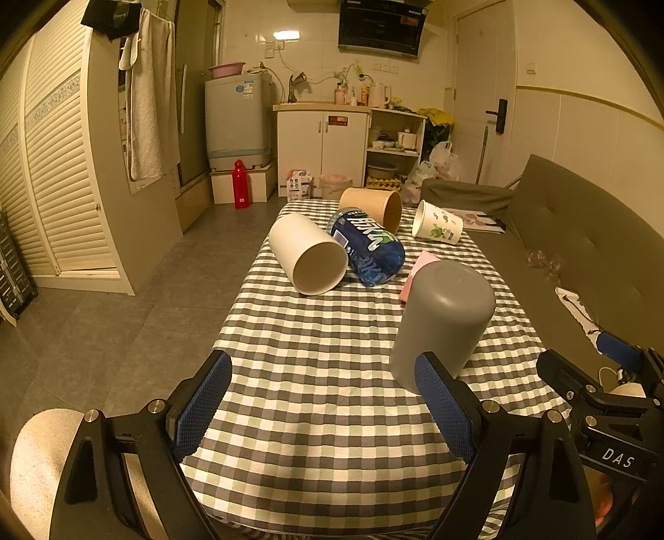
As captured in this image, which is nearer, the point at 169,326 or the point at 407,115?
the point at 169,326

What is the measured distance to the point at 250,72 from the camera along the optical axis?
1.390 metres

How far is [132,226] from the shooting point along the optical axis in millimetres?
964

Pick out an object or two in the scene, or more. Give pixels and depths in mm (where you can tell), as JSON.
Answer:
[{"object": "white cup", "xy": [307, 259]}, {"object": "printed paper cup", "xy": [437, 226], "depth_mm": 401}, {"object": "washing machine", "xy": [236, 121], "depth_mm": 1555}, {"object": "brown paper cup", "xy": [373, 207], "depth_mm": 382}, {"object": "checked table", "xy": [324, 374], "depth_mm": 219}, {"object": "grey cup", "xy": [442, 324], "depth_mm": 155}]

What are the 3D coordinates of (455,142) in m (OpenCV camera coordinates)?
(1.164, -1.239, 1.753)

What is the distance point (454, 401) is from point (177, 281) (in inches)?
51.00

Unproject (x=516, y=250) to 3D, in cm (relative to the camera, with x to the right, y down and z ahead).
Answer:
(85.3, -14.9, 87.1)

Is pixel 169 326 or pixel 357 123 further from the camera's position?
pixel 357 123

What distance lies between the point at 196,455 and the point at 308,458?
86 mm

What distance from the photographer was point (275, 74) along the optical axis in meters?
1.701

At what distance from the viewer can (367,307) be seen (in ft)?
0.957

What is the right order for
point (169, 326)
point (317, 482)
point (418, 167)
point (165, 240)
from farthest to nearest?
point (418, 167) → point (165, 240) → point (169, 326) → point (317, 482)

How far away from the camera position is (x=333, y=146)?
1806 mm

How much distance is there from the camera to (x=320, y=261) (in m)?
0.310

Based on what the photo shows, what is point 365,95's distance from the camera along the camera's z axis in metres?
1.698

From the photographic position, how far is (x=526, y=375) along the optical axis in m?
0.201

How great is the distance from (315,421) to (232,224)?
1.663m

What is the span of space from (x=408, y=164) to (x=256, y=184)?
1.348 meters
